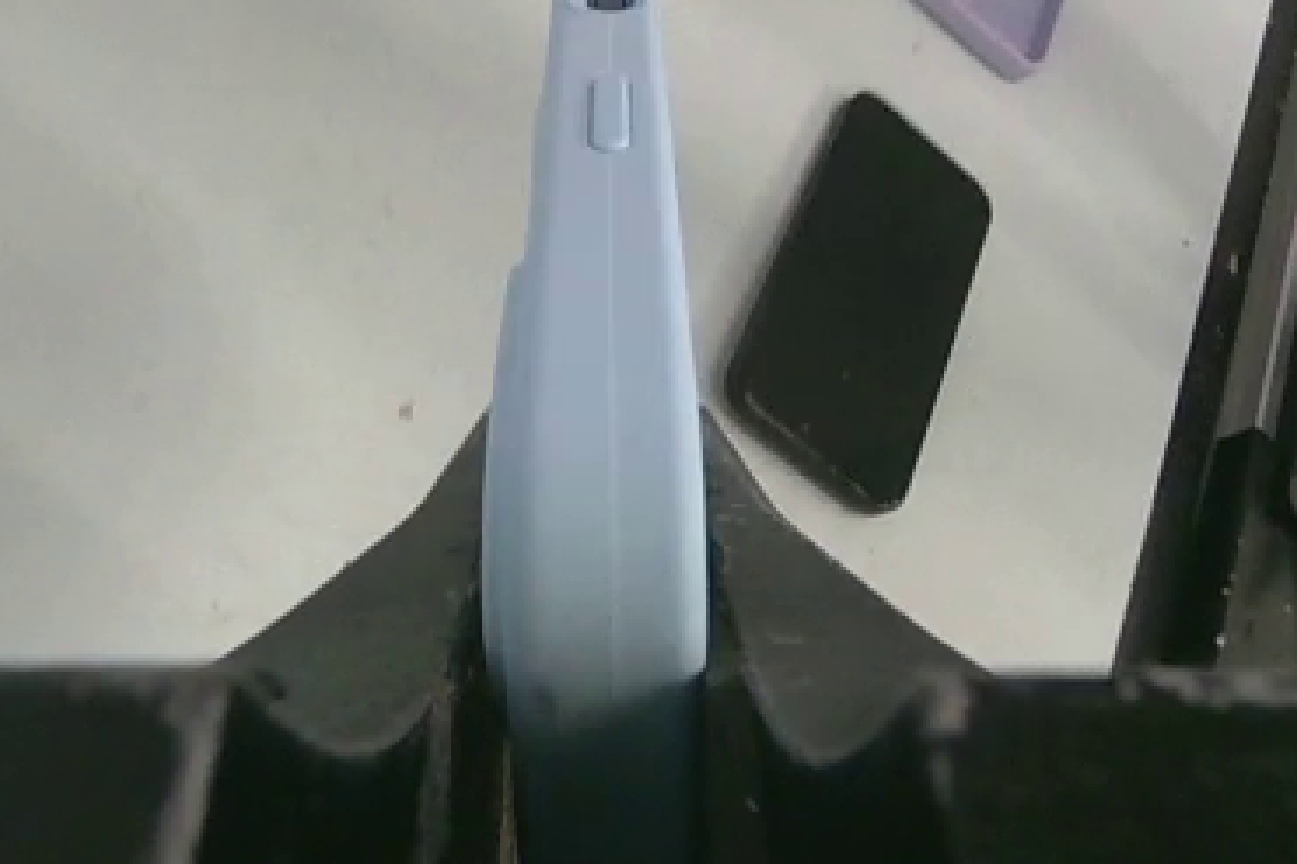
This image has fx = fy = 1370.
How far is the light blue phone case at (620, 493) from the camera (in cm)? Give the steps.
Actual span ≈ 1.5 cm
Opposite edges: (484, 493), (704, 493)
Span in pixels = 704 - 484 = 220 px
Distance = focal length * actual span / span in pixels = 1370 * 1.5 / 220 = 9.3 cm
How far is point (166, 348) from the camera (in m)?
0.332
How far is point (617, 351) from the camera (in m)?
0.095
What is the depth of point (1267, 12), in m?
0.679
